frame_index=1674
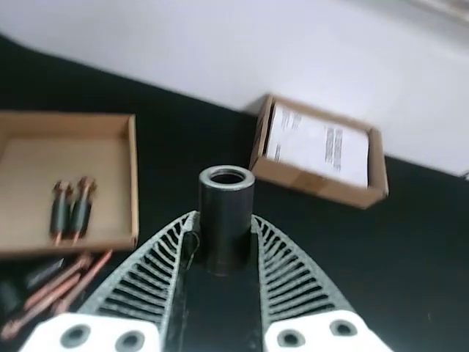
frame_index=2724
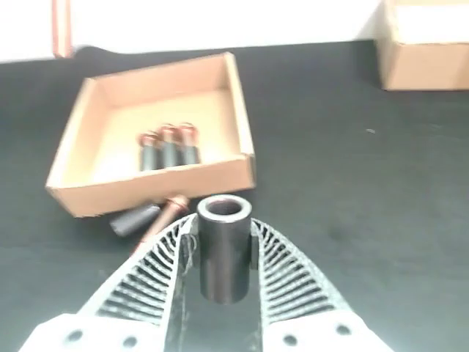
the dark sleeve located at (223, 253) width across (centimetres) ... 1.9
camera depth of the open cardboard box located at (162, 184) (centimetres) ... 25.5
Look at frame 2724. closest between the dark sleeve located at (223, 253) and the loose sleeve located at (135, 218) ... dark sleeve
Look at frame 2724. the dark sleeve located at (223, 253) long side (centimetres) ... 4.2
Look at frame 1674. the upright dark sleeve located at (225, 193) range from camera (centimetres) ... 11.5
